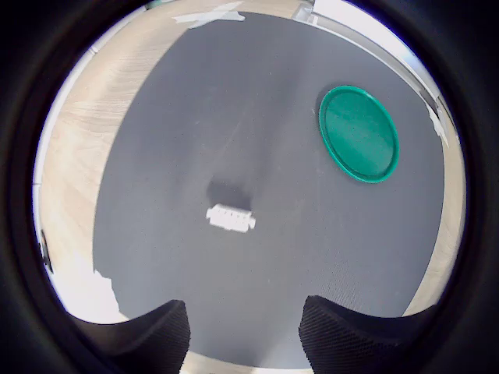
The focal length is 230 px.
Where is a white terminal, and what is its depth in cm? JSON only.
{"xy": [229, 218], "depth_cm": 13.3}
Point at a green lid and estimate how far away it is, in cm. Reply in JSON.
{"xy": [357, 128], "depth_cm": 15.4}
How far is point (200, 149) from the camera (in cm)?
15.6
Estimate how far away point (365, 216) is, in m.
0.153
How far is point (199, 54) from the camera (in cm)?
16.1
